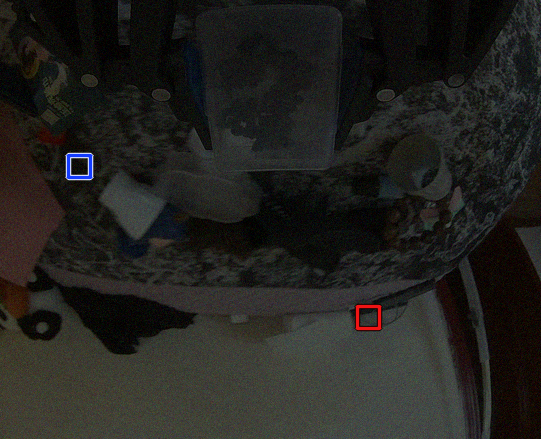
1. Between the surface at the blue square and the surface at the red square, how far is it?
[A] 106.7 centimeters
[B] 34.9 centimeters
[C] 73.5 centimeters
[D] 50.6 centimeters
C
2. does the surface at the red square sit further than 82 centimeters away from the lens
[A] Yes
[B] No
B
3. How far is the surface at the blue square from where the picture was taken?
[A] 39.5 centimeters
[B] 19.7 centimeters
B
